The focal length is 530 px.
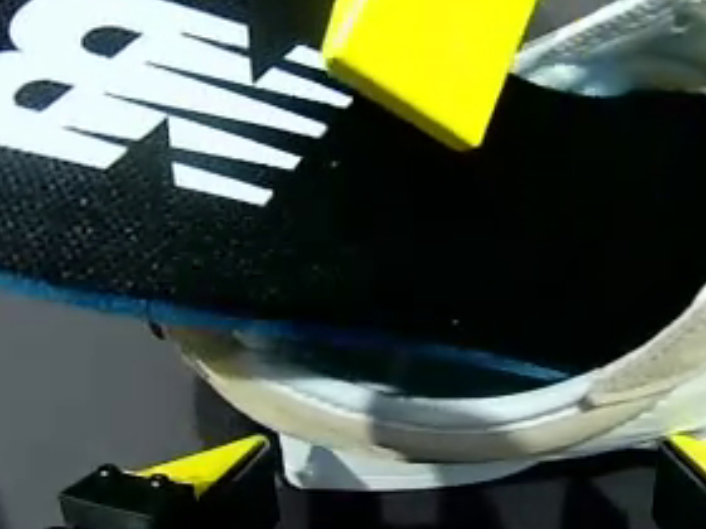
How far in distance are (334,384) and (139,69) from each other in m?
0.060

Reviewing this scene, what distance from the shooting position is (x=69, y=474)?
18.5 cm

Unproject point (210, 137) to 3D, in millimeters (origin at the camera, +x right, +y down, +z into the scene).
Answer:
(-16, -14, 57)

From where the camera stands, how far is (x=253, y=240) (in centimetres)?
5.9

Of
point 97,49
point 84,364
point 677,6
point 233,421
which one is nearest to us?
point 97,49

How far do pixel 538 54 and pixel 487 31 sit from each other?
2.16 inches

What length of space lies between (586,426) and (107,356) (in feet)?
0.614

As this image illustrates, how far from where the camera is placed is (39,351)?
0.211 meters

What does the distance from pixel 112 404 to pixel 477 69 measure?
191mm

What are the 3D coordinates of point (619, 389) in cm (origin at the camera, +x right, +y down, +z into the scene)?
(4.4, 2.1, 8.0)

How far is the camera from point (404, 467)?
0.491ft

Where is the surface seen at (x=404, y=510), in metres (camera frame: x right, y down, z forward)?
(0.014, 0.080, 0.161)

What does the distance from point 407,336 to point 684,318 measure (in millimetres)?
44

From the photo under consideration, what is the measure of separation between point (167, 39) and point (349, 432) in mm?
70

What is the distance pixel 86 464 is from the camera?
0.609ft

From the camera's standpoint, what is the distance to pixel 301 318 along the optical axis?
63 millimetres

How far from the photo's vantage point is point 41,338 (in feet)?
0.702

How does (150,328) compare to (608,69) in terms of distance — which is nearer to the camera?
(608,69)

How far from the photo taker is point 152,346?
20.2 cm

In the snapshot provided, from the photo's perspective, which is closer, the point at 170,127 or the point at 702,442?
the point at 170,127

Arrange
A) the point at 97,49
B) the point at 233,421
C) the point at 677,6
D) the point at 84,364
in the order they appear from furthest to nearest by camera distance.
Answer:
the point at 84,364 > the point at 233,421 > the point at 677,6 > the point at 97,49

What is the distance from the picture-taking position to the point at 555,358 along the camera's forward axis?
79 mm

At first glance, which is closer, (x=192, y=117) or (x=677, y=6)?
(x=192, y=117)
